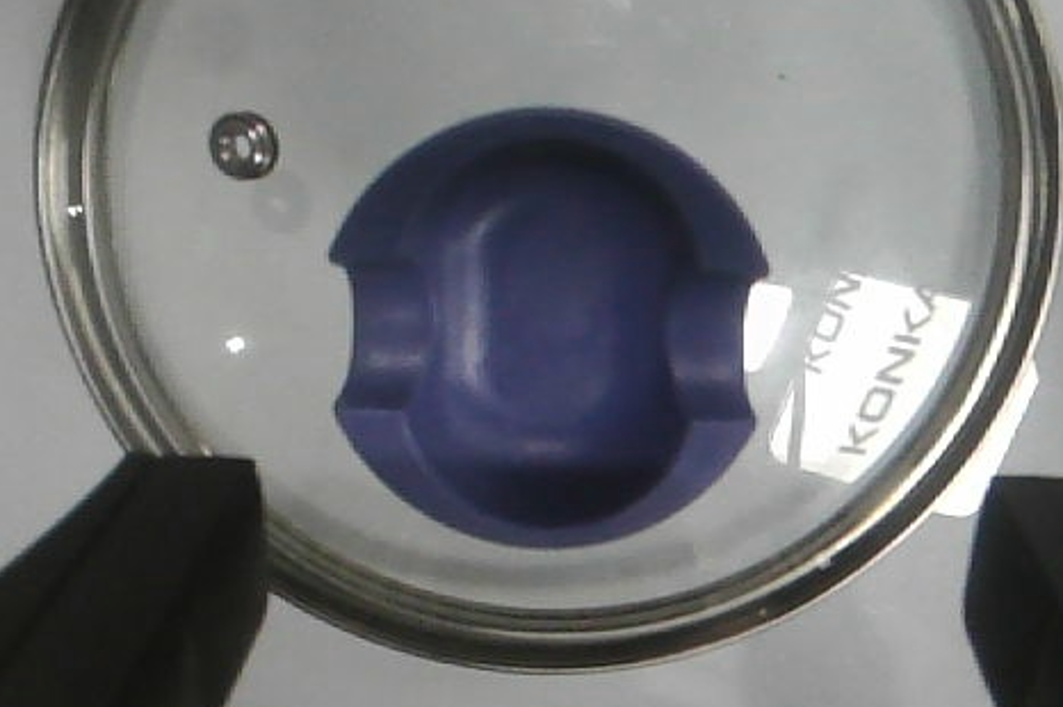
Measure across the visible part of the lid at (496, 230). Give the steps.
Physical span ≈ 17.3 cm
Edge pixels: (44, 230), (1057, 230)
Span in the image = 1057 - 44 = 1013 px
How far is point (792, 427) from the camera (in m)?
0.213
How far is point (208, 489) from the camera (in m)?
0.097
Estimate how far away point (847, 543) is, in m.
0.216
